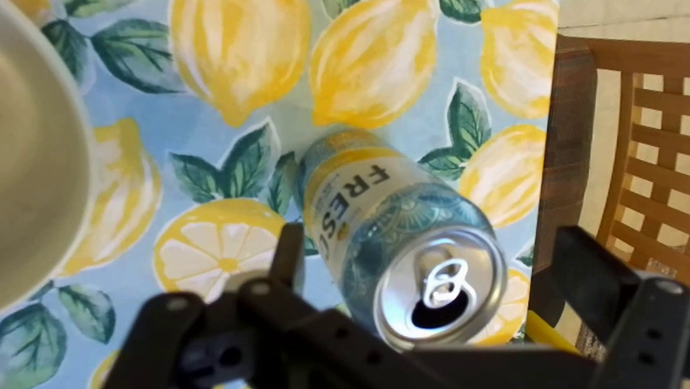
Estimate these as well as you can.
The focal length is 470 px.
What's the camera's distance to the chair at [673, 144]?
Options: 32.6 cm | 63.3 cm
63.3 cm
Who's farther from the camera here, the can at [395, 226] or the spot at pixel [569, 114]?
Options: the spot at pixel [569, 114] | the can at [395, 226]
the spot at pixel [569, 114]
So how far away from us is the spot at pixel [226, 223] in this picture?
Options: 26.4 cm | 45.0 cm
26.4 cm
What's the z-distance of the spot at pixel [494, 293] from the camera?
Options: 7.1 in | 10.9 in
7.1 in
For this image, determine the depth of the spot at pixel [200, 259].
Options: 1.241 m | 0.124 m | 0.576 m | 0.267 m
0.267 m
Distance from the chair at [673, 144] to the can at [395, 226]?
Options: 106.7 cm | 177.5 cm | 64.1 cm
64.1 cm
